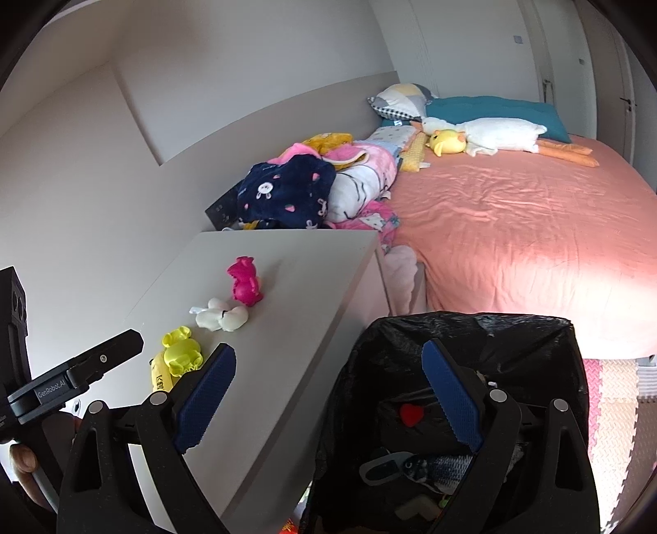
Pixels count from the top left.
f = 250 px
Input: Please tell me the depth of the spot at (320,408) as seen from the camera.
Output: 0.275 m, roughly.
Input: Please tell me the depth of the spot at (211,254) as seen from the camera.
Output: 0.485 m, roughly.
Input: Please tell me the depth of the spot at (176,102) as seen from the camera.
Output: 0.452 m, roughly.
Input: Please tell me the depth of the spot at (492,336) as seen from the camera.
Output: 0.289 m, roughly.
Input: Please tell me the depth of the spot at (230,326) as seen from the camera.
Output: 0.289 m, roughly.
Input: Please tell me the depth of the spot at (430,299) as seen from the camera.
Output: 0.779 m, roughly.
